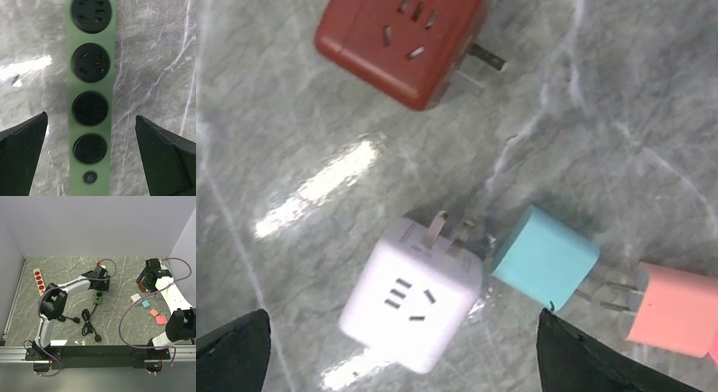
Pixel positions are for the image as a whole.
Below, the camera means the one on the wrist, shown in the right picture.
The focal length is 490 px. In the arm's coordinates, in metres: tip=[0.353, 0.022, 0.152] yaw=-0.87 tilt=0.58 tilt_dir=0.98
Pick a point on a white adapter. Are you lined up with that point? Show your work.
White adapter: at (415, 295)
Spot straight below the gripper: (454, 221)
Error right in the image ≈ -0.012 m
Error up in the image ≈ -0.025 m
Image right, in the arm's axes = (cos(yaw), sin(yaw)) = (cos(-0.87), sin(-0.87)) = (0.645, -0.764)
Image up, in the arm's axes = (-sin(yaw), cos(yaw)) = (0.764, 0.645)
Move = error right × image right + error up × image up = -0.012 × (0.645, -0.764) + (-0.025) × (0.764, 0.645) = (-0.027, -0.007) m
New position = tip + move = (0.353, 0.022) + (-0.027, -0.007) = (0.326, 0.015) m
Length of the move = √((-0.027)² + (-0.007)²) = 0.028 m
Lined up (within 0.02 m)? 0.028 ≥ 0.02, so no
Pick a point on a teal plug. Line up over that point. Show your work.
Teal plug: at (546, 258)
Spot straight below the gripper: (454, 221)
Error right in the image ≈ 0.051 m
Error up in the image ≈ -0.012 m
Image right, in the arm's axes = (cos(yaw), sin(yaw)) = (cos(-0.87), sin(-0.87)) = (0.645, -0.764)
Image up, in the arm's axes = (-sin(yaw), cos(yaw)) = (0.764, 0.645)
Move = error right × image right + error up × image up = 0.051 × (0.645, -0.764) + (-0.012) × (0.764, 0.645) = (0.024, -0.047) m
New position = tip + move = (0.353, 0.022) + (0.024, -0.047) = (0.377, -0.025) m
Length of the move = √(0.024² + (-0.047)²) = 0.053 m
Already lined up (within 0.02 m)? 0.053 ≥ 0.02, so no
